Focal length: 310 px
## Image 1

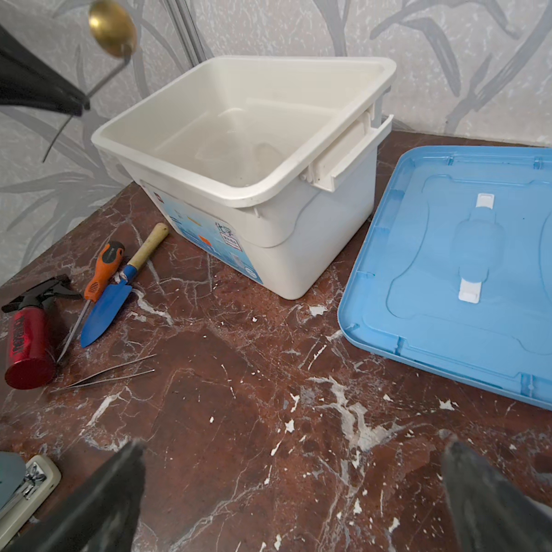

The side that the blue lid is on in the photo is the right.
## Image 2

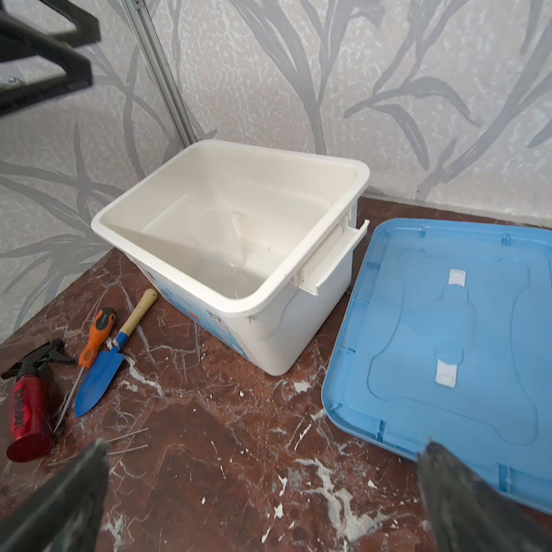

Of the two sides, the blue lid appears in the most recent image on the right.
